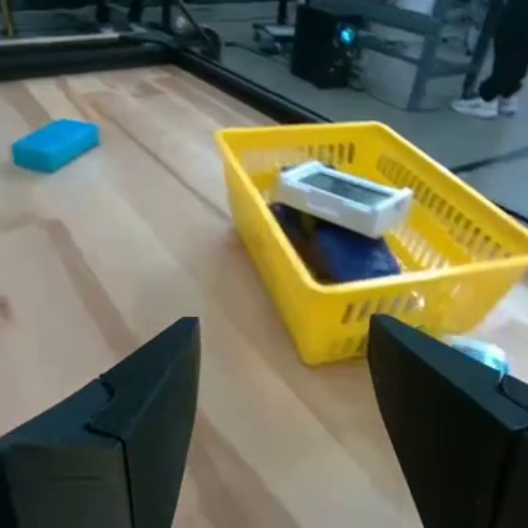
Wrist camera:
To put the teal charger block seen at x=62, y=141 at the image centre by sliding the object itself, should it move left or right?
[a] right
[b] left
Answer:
[a]
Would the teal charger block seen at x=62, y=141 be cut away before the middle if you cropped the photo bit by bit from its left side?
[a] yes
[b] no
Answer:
[a]
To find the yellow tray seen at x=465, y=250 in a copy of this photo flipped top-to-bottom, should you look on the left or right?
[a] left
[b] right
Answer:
[b]
